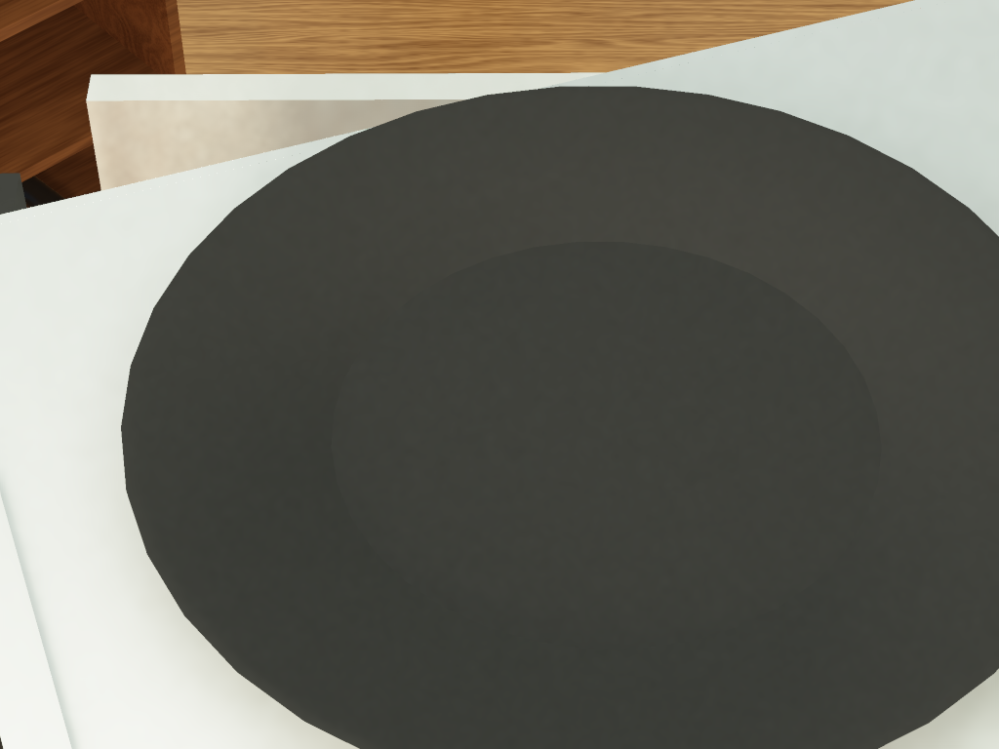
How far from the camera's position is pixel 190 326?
635mm

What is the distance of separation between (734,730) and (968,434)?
11.2 centimetres

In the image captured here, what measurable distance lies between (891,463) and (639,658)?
0.089 metres

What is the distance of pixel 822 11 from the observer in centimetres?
276.6

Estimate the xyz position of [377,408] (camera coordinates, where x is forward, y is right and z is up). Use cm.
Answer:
(62.9, -3.1, -0.9)

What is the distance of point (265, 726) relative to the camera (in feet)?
1.857

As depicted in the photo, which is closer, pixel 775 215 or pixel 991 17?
pixel 775 215

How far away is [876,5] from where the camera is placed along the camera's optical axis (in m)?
2.773

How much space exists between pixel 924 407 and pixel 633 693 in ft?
0.390

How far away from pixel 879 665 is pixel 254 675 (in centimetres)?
14.2

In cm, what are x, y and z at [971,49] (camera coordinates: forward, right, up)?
(73.3, 14.1, 9.7)

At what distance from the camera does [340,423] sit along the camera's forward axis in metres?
0.625

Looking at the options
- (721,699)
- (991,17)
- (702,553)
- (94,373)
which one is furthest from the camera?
(991,17)

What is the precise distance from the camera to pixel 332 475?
0.613 m

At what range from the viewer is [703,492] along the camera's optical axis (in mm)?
608

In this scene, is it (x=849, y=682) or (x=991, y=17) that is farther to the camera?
(x=991, y=17)

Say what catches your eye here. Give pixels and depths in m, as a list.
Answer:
- plate (583,432): 0.623 m

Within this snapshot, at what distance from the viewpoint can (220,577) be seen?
578mm
